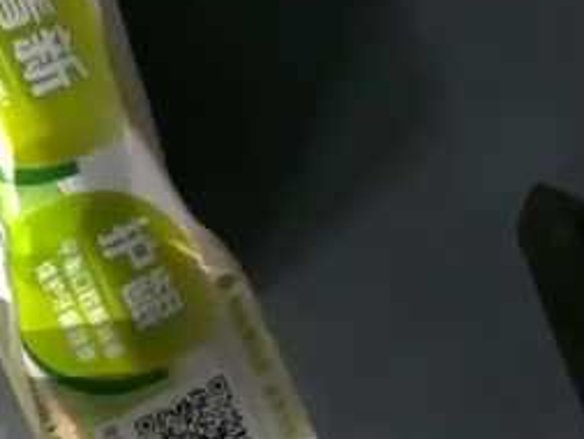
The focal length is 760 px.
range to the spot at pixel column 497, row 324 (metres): 0.20
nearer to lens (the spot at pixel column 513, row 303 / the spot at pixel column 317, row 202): spot at pixel column 317, row 202
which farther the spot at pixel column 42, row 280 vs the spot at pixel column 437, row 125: spot at pixel column 437, row 125
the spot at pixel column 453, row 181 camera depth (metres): 0.19
